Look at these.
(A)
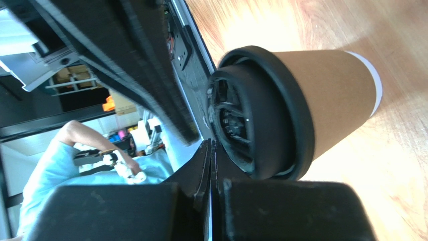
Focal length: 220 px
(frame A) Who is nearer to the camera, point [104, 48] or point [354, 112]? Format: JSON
{"estimate": "point [104, 48]"}

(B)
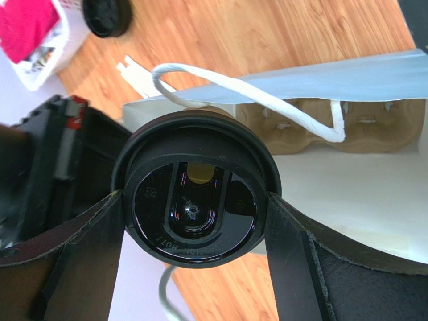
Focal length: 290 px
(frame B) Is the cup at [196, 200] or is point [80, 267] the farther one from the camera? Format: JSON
{"estimate": "cup at [196, 200]"}

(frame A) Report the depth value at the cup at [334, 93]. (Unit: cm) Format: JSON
{"estimate_cm": 11.4}

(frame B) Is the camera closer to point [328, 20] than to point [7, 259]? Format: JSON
{"estimate": false}

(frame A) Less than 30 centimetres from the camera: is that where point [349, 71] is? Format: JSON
{"estimate": true}

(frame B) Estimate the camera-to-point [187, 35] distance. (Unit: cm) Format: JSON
{"estimate_cm": 49.6}

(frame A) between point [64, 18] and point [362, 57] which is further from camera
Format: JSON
{"estimate": "point [362, 57]"}

